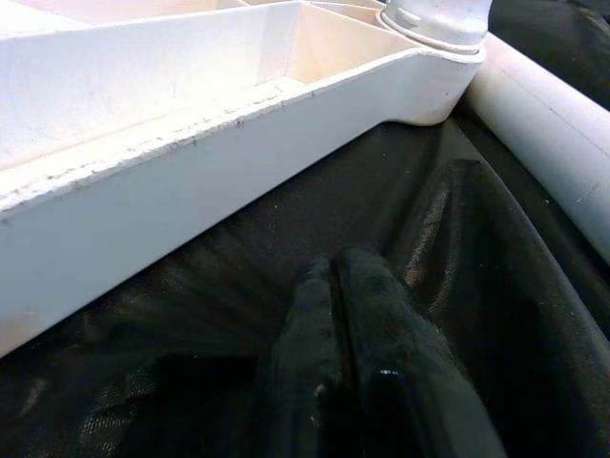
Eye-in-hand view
What is the depth separation between the surface at (230, 328) and the surface at (296, 176), the farther of the two in centimetres? A rough figure will do. Just the number. -> 4
Can you measure the surface at (254, 312) to the surface at (371, 171) in centimetres? A rough figure will do. Just the number. -> 8
How far do you reckon the surface at (296, 176) is from the surface at (149, 147) in centimetres? A rough figure will do. Just the number. -> 6
distance from camera to the surface at (254, 312) in centimetres? A rough figure will do. Just the number. -> 10
For my depth test, please say which of the surface at (438, 280) and the surface at (41, 314) is the farther object. -> surface at (438, 280)
